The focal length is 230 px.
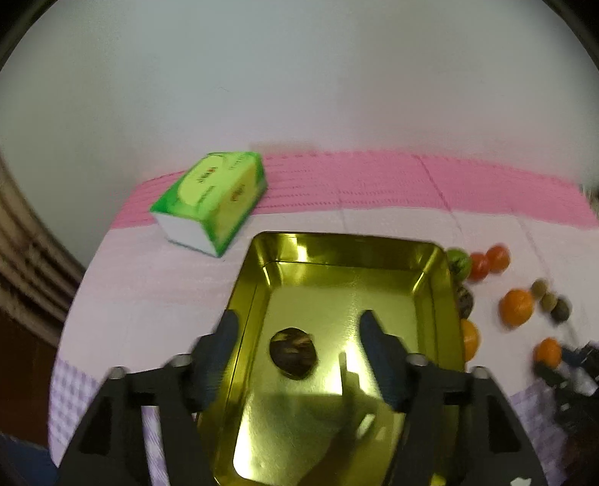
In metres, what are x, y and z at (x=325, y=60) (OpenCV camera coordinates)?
(0.037, -0.263, 0.261)

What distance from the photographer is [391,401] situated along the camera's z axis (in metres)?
0.06

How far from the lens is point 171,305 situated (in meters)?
0.22

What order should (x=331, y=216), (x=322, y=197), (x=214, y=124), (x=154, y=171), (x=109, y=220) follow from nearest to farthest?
(x=331, y=216) < (x=322, y=197) < (x=214, y=124) < (x=154, y=171) < (x=109, y=220)

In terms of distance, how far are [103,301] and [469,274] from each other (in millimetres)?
441

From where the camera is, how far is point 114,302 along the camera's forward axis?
0.23 meters

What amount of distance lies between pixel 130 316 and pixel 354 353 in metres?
0.25

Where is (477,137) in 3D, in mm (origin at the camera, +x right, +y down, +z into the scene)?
(332, -203, 312)

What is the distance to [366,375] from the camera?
16.1cm

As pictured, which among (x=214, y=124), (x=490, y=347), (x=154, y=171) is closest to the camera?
(x=490, y=347)

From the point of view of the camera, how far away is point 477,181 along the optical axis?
309mm

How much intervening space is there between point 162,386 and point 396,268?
21.6cm

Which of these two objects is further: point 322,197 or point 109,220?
point 109,220

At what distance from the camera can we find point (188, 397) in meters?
0.06

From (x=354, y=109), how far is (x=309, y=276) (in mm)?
270

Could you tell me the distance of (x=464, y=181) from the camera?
0.31m

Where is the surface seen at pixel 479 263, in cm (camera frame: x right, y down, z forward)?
(18.5, 1.9, 18.8)

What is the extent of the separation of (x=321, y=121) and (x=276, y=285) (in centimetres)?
26.9

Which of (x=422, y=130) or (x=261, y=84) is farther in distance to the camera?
(x=422, y=130)

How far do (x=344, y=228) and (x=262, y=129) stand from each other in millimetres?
222

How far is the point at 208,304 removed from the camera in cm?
21.9

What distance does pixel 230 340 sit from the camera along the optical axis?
0.09m

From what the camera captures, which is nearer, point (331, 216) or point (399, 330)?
point (399, 330)
